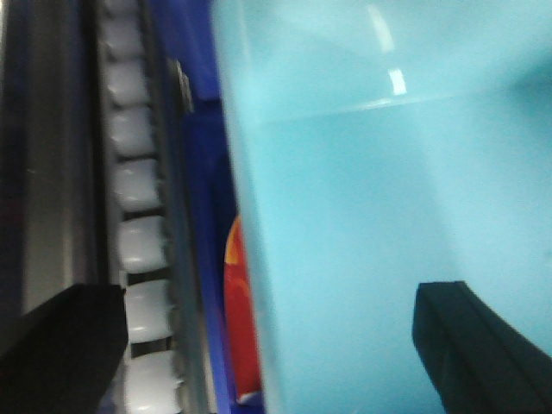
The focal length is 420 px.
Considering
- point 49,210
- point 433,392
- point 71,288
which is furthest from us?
point 49,210

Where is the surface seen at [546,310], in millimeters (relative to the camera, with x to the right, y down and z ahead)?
(146, 64, 222)

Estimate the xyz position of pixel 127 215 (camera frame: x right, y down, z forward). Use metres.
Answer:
(-0.090, 0.018, 0.276)

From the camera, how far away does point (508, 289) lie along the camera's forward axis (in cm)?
23.0

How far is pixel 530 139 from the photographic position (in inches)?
10.01

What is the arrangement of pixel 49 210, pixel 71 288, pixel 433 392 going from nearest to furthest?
pixel 71 288 < pixel 433 392 < pixel 49 210

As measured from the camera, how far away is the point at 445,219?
0.239 metres

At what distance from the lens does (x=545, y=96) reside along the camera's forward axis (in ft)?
0.851

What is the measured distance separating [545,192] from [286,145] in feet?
0.490

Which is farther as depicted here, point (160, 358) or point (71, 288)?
point (160, 358)

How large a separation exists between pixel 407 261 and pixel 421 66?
0.350 feet

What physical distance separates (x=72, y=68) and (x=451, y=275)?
286 millimetres

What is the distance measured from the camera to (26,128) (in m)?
0.291

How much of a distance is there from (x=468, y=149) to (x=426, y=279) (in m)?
0.082

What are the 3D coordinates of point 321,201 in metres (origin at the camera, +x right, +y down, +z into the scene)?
(0.031, 0.008, 0.241)

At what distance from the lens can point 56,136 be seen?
28.5 cm

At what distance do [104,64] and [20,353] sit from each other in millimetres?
282

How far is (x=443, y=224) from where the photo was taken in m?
0.238

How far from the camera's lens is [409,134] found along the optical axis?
0.254m

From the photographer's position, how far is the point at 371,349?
221mm

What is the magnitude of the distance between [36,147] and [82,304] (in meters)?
0.220

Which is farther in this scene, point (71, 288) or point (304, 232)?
point (304, 232)
